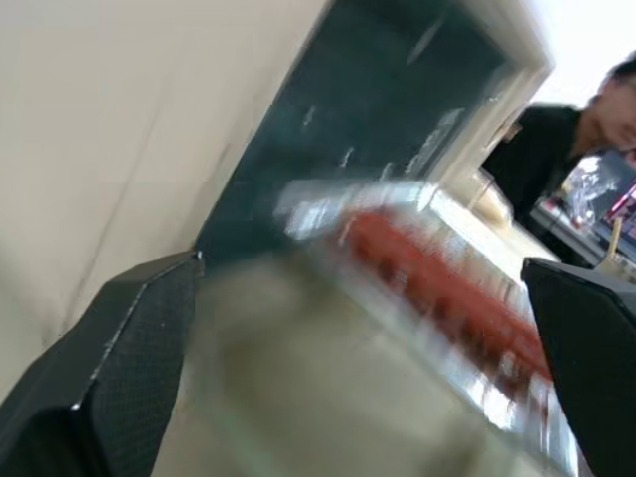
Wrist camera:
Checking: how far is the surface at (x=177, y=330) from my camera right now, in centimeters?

8.8 cm

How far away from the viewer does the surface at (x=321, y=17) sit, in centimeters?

11.3 cm

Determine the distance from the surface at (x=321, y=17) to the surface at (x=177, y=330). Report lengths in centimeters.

7.9 cm

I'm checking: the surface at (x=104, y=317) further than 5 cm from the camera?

yep

